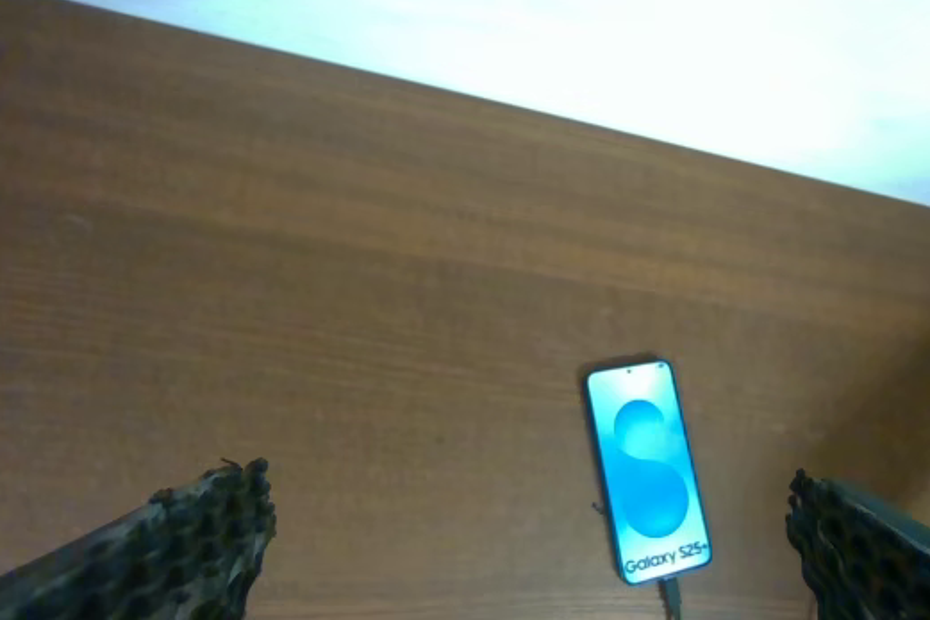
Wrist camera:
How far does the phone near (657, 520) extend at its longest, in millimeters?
Estimated 159 millimeters.
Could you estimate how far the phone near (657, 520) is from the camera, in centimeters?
About 44 centimeters from the camera.
